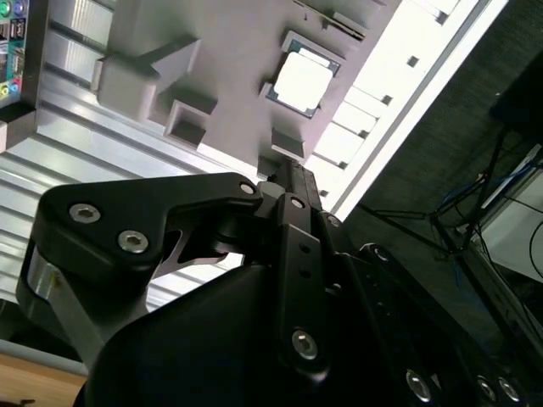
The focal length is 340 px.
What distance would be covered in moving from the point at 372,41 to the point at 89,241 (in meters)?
0.295

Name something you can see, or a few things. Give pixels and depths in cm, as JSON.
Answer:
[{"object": "cpu", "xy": [303, 82], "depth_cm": 29.8}]

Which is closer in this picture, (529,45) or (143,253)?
(143,253)

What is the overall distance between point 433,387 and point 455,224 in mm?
1428

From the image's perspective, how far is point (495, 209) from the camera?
120.6 centimetres

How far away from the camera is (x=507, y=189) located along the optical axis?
3.733 ft

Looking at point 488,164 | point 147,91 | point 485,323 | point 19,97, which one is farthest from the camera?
point 485,323

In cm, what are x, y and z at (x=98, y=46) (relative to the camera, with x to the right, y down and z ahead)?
(-16.0, -14.4, 30.9)

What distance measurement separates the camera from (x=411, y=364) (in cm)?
7.2

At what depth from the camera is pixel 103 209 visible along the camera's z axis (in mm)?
80

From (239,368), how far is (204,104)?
278 millimetres

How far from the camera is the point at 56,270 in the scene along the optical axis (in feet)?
0.246

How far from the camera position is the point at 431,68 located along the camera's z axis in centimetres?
30.9

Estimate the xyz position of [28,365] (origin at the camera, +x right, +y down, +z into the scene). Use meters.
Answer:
(-0.613, 0.419, 0.842)

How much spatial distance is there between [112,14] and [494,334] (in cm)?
213.1

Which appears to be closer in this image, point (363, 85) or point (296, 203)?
point (296, 203)

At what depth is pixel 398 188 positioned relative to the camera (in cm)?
132.0

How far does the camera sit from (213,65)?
0.308 meters
